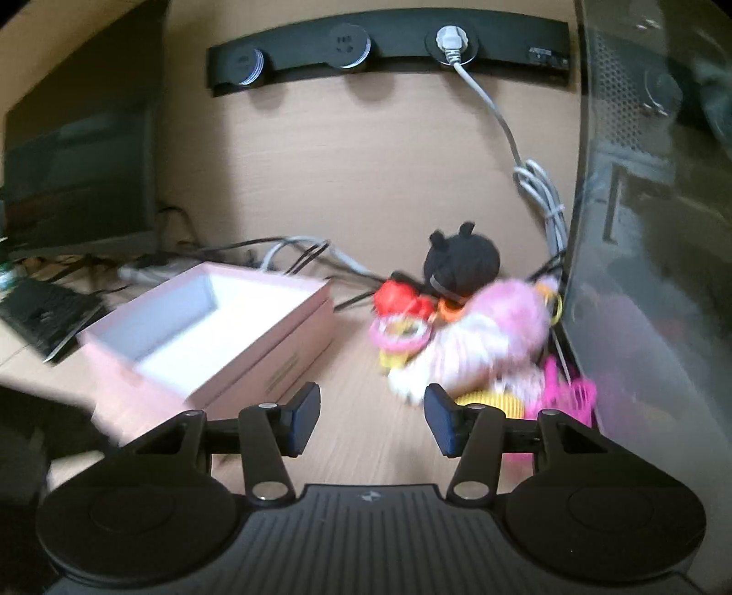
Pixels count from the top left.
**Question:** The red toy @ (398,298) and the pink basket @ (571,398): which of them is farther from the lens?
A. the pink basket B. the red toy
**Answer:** B

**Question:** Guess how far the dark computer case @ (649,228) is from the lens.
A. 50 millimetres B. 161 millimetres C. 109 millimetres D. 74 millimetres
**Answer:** B

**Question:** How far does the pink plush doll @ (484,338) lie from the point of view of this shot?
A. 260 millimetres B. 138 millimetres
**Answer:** A

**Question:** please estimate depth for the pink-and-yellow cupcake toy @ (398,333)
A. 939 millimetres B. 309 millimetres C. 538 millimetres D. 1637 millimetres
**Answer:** B

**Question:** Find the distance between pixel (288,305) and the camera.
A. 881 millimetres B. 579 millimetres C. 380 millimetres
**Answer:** C

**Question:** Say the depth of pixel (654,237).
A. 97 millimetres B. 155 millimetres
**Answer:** B

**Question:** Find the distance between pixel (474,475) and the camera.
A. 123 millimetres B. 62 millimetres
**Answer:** B

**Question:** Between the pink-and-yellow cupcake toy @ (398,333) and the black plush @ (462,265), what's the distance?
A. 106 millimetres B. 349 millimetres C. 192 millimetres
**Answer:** A

